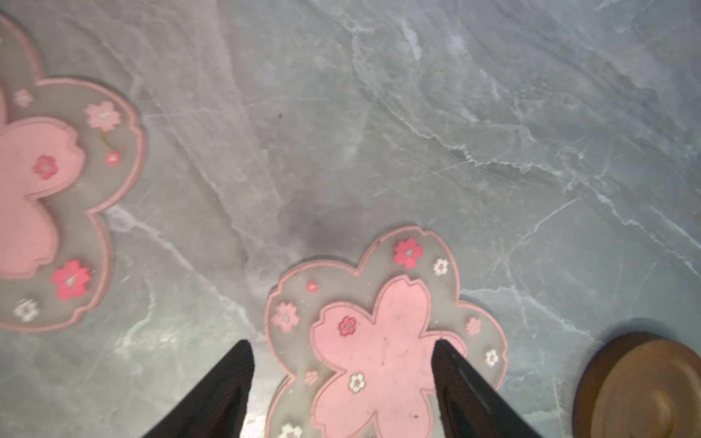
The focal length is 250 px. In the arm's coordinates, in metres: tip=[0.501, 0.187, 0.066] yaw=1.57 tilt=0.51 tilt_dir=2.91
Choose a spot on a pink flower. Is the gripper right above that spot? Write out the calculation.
Pink flower: at (407, 250)
Spot straight below the gripper: (328, 306)
Gap right in the image ≈ 0.049 m
Gap up in the image ≈ 0.030 m
Image right, in the arm's axes = (cos(yaw), sin(yaw)) = (cos(1.57), sin(1.57)) = (0.001, 1.000)
Image up, in the arm's axes = (-sin(yaw), cos(yaw)) = (-1.000, 0.001)
Move = gap right × image right + gap up × image up = 0.049 × (0.001, 1.000) + 0.030 × (-1.000, 0.001) = (-0.030, 0.049) m
Target = tip + move = (0.501, 0.187) + (-0.030, 0.049) = (0.471, 0.236) m
Length of the move = √((-0.030)² + 0.049²) = 0.057 m
Lined up (within 0.02 m)? 0.057 ≥ 0.02, so no
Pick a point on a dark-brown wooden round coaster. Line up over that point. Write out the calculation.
Dark-brown wooden round coaster: at (634, 412)
Spot straight below the gripper: (328, 306)
Gap right in the image ≈ 0.207 m
Gap up in the image ≈ -0.076 m
Image right, in the arm's axes = (cos(yaw), sin(yaw)) = (cos(1.57), sin(1.57)) = (0.001, 1.000)
Image up, in the arm's axes = (-sin(yaw), cos(yaw)) = (-1.000, 0.001)
Move = gap right × image right + gap up × image up = 0.207 × (0.001, 1.000) + (-0.076) × (-1.000, 0.001) = (0.076, 0.207) m
Target = tip + move = (0.501, 0.187) + (0.076, 0.207) = (0.577, 0.394) m
Length of the move = √(0.076² + 0.207²) = 0.221 m
Already lined up (within 0.02 m)? 0.221 ≥ 0.02, so no
